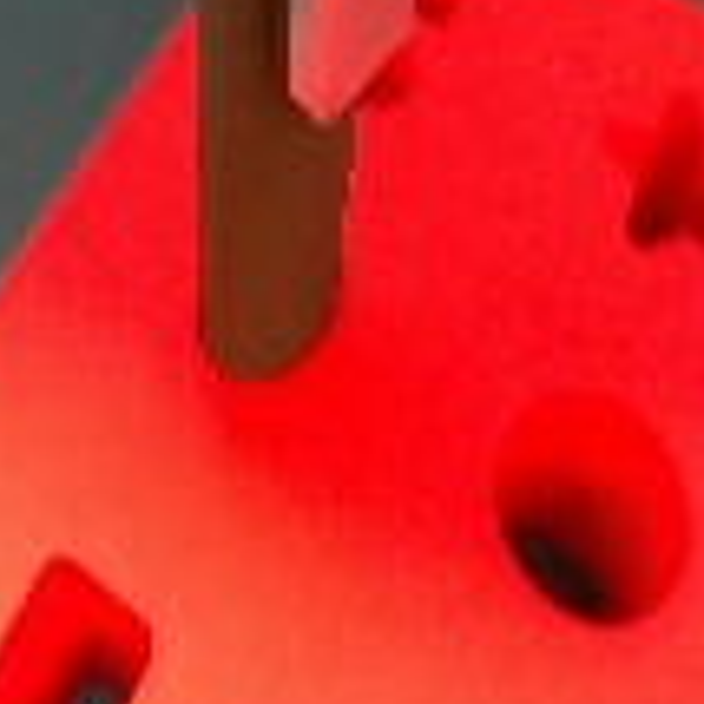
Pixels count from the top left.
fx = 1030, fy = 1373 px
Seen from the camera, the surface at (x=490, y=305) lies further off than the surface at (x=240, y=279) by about 3.5 cm.
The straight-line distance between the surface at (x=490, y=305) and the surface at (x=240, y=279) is 5.9 cm.
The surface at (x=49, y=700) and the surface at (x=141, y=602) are 3.2 cm apart.
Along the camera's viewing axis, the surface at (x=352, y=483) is 19.6 cm out.
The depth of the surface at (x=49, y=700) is 20.0 cm.
